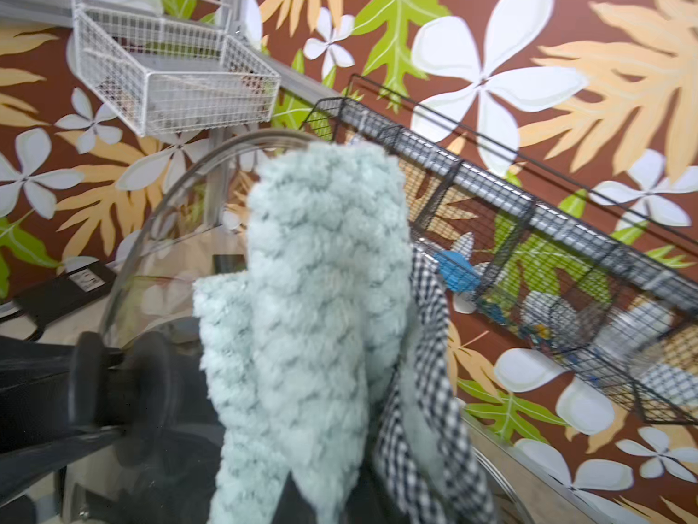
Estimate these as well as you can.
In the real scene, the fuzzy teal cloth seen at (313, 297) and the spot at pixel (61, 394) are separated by 15.2 cm, point to point.
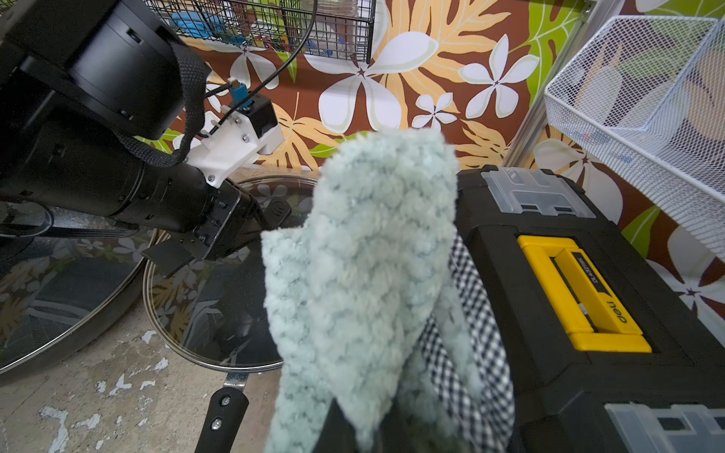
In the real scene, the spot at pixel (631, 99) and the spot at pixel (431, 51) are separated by 31.1 cm, point to point.
